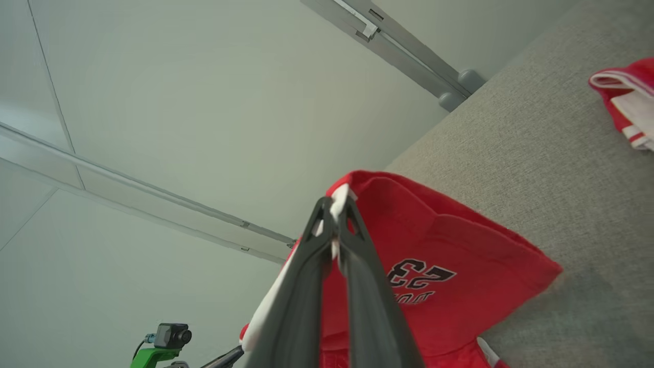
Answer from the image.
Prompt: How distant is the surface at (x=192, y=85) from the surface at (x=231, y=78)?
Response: 103 mm

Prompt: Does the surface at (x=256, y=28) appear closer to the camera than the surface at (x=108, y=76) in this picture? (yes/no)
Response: yes

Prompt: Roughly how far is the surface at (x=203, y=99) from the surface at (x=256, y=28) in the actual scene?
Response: 229 mm

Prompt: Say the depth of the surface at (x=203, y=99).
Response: 598 mm

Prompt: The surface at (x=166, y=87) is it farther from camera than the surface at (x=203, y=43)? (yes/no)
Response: yes

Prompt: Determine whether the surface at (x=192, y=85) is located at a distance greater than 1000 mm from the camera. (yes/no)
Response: no

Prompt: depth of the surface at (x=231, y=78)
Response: 548 mm

